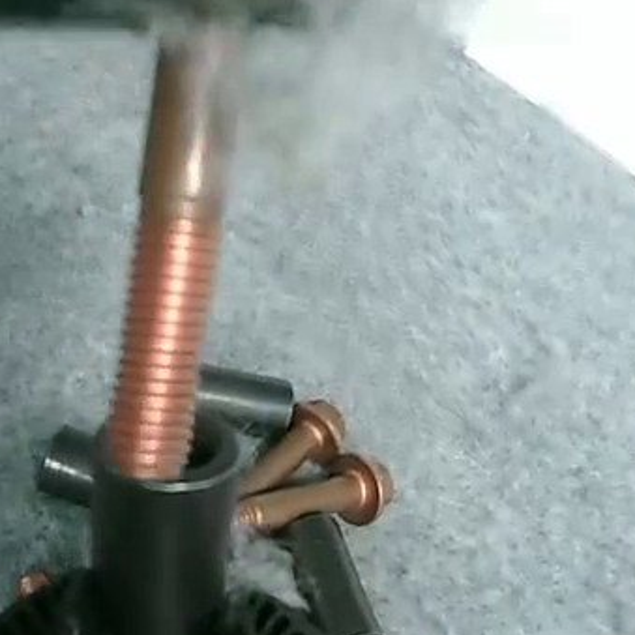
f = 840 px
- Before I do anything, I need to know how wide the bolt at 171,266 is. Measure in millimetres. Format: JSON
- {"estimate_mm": 10}
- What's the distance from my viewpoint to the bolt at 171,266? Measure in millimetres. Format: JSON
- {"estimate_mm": 103}
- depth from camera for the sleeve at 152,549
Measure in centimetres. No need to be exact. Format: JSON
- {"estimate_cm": 11}
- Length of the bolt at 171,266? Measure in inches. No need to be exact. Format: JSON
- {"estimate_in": 2}
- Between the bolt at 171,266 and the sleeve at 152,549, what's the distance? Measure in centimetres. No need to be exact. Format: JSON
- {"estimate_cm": 4}
